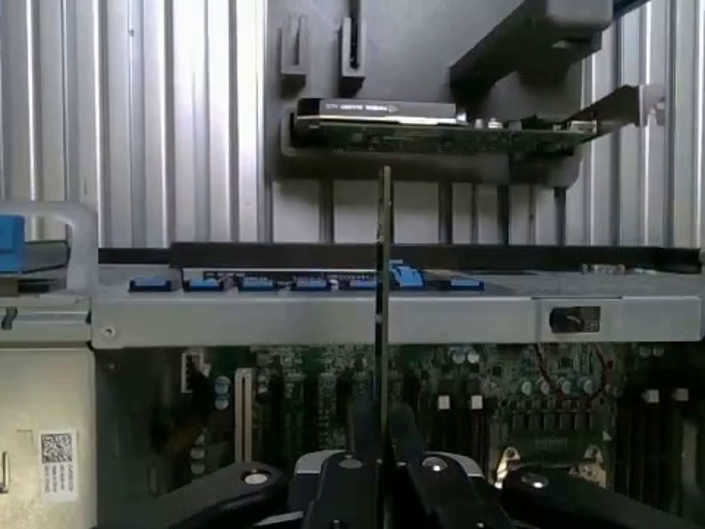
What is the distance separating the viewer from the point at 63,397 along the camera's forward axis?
19.8 cm

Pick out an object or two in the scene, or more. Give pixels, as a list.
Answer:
- ram [384, 277]

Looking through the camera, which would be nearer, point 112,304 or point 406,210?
point 112,304

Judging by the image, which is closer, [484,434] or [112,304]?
[112,304]

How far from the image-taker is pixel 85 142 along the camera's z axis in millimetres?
349

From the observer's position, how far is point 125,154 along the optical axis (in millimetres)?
352

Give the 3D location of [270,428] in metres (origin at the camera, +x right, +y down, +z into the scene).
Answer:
(-0.051, 0.101, 0.354)

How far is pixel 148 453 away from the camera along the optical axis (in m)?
0.285

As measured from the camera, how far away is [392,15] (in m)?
0.365

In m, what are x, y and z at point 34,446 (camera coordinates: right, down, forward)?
(-0.111, 0.064, 0.197)

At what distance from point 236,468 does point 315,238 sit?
274mm

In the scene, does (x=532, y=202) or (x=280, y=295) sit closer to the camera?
(x=280, y=295)

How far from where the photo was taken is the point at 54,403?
198 millimetres

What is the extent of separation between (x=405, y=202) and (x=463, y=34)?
115 millimetres

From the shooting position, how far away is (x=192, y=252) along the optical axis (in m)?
0.347

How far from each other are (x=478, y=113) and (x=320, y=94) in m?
0.104

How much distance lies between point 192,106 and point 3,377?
21.5 cm

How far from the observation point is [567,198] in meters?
0.397
